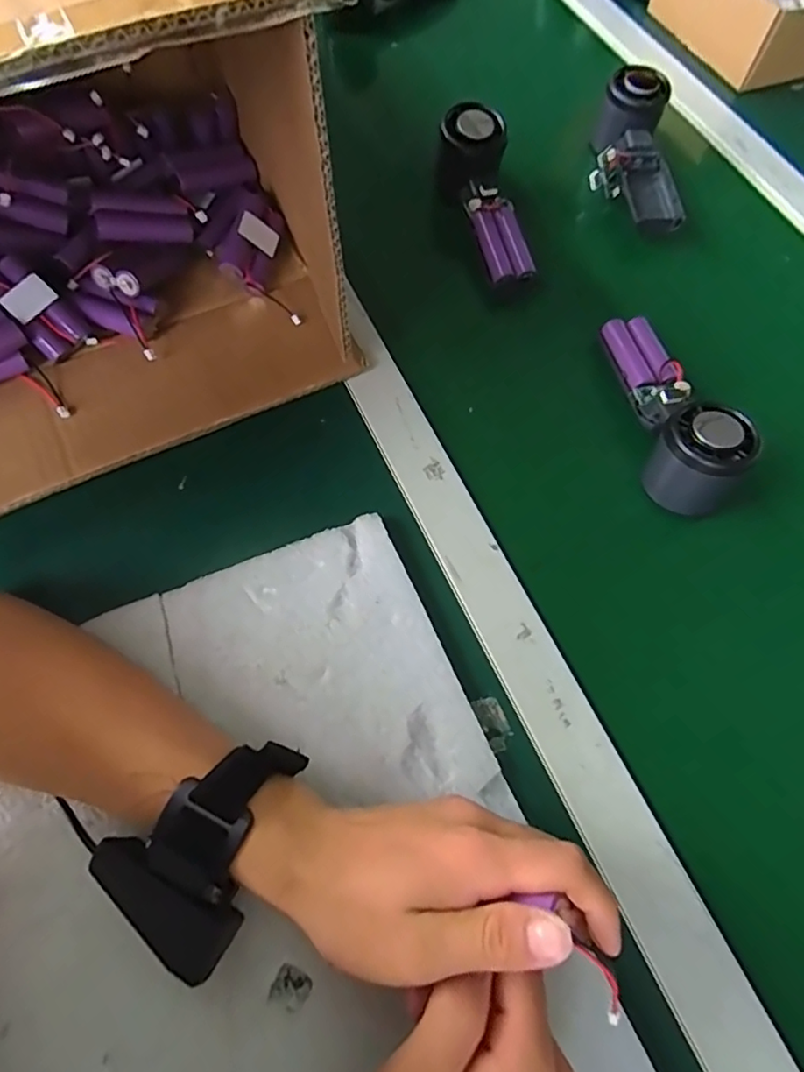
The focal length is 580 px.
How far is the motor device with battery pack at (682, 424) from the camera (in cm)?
39.4
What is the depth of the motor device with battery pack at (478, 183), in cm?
47.8
